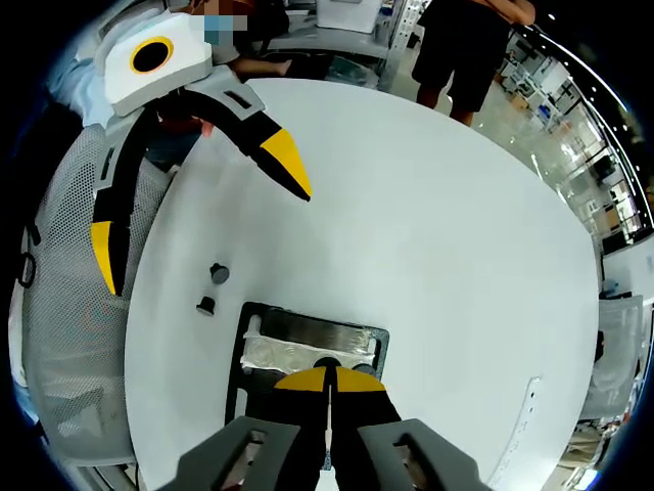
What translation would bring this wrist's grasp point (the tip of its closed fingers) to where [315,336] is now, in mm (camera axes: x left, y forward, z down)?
(15, 21, -8)

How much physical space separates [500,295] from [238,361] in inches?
12.44

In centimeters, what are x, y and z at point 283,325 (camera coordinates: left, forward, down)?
(3.3, 14.7, 4.7)

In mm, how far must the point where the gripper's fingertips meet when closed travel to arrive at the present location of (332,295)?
80

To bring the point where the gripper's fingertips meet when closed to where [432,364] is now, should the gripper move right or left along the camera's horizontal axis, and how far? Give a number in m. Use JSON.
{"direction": "right", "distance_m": 0.105}

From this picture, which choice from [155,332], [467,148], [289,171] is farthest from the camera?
[467,148]

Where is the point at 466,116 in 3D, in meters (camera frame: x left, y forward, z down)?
(-0.720, 0.779, -0.761)

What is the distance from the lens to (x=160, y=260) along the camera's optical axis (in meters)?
0.189

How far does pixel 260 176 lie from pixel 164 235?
0.135 metres

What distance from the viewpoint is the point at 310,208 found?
0.220 metres

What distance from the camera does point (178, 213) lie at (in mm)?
205

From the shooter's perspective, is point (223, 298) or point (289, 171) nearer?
point (289, 171)

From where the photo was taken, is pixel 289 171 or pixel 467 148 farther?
pixel 467 148

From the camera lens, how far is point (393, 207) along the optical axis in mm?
231

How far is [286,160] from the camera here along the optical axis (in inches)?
4.79

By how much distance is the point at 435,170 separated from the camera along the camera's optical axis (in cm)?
25.4

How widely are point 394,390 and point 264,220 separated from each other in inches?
8.63

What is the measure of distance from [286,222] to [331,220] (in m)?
0.046

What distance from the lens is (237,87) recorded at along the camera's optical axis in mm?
105

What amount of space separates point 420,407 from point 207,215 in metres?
0.314

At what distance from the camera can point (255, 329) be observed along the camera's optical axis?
0.180 m

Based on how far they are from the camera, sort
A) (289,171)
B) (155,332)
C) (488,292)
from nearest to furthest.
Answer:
(289,171)
(155,332)
(488,292)

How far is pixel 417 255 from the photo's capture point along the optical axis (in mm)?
219

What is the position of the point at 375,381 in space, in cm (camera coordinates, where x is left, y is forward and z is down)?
(-2.1, 8.9, 5.7)

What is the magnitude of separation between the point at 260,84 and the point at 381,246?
0.361 meters

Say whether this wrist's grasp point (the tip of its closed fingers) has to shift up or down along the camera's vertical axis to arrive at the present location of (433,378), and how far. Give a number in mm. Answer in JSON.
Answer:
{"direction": "down", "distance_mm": 66}
